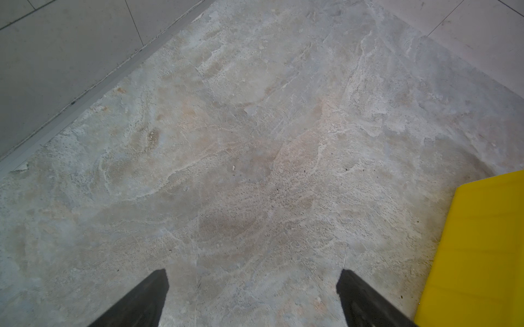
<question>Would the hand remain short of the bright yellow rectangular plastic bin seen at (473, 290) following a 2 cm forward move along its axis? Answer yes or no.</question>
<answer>yes</answer>
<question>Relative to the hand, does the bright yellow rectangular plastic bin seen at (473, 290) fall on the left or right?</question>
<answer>right</answer>
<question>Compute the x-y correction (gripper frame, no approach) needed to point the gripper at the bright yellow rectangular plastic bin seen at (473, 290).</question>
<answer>right by 19.0 cm / down by 7.3 cm</answer>
